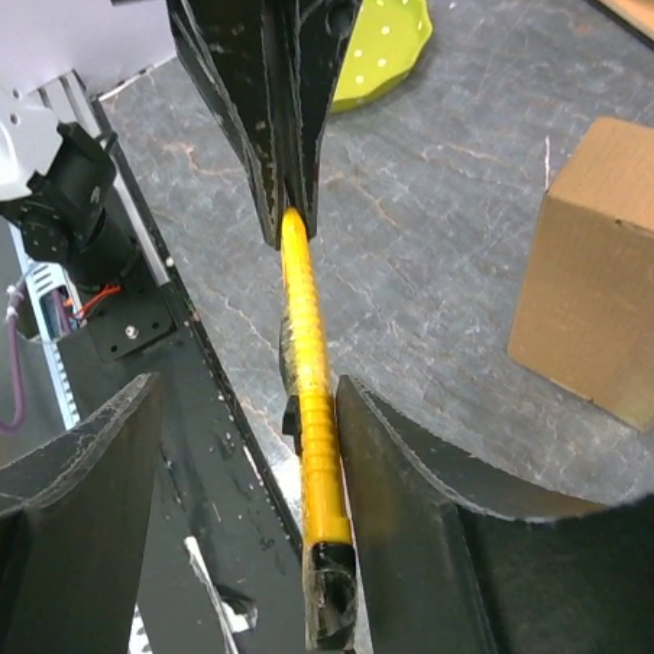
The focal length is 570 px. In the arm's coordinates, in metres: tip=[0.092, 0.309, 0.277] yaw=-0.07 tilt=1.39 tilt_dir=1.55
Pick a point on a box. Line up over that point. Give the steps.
Box: at (617, 321)
Spot straight below the gripper: (357, 533)
Gap right in the image ≈ 0.154 m
Gap up in the image ≈ 0.081 m
Image right, in the arm's axes = (cos(yaw), sin(yaw)) = (cos(-0.07), sin(-0.07)) = (0.998, -0.070)
Image up, in the arm's axes = (-sin(yaw), cos(yaw)) = (0.070, 0.998)
Move = gap right · image right + gap up · image up = 0.154 · (0.998, -0.070) + 0.081 · (0.070, 0.998) = (0.159, 0.070) m
Goal = tip + move = (0.092, 0.309) + (0.159, 0.070) = (0.251, 0.379) m
Length of the move = √(0.159² + 0.070²) = 0.174 m
Lined up already (within 0.02 m)? 0.174 ≥ 0.02, so no
